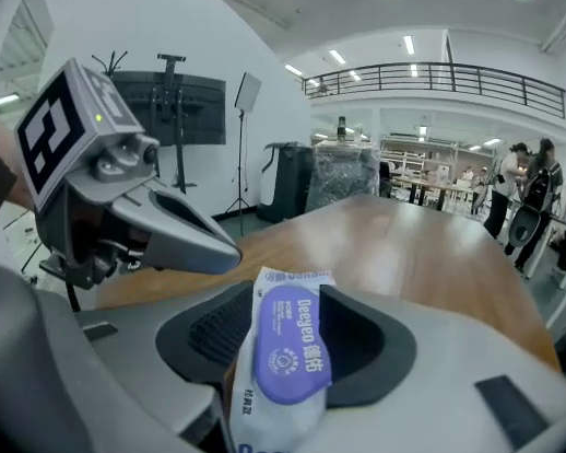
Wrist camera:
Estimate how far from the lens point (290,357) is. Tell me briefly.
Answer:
Maybe 0.12 m.
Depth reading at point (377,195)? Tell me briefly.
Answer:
Looks like 1.41 m.
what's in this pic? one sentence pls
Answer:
A gripper holds a pack of wipes with a purple lid over a wooden table, with a second gripper-like device on the left and a large workspace behind.
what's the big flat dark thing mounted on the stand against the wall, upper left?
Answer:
It's a large flat-screen display on a stand.
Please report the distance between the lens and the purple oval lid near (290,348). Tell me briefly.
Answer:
Close to 0.12 m.
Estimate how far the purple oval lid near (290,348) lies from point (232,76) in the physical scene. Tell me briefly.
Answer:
It comes to 2.38 m.
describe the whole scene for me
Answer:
It's a bright, white-walled indoor workspace with a brown wooden table in the foreground and an upper level with a dark railing. Gripper jaws at the bottom hold a soft pack, and another grey device with a black-and-white marker is on the left. People stand at the right, with more tables and people farther back.
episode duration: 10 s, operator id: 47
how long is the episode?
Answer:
The episode is 10 s long.
